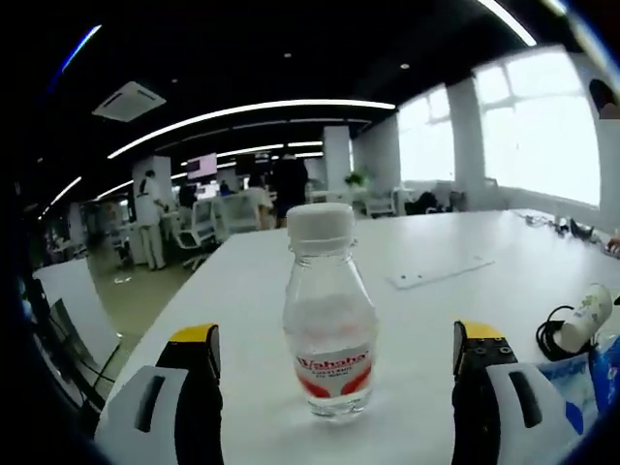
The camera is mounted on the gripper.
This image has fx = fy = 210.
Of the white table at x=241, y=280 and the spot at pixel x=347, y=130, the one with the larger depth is the spot at pixel x=347, y=130.
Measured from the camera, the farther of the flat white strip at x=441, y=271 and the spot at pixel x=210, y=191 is the spot at pixel x=210, y=191.
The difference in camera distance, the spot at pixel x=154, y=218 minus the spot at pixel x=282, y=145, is -293 cm.
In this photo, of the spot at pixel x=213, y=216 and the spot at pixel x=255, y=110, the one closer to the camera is the spot at pixel x=213, y=216.
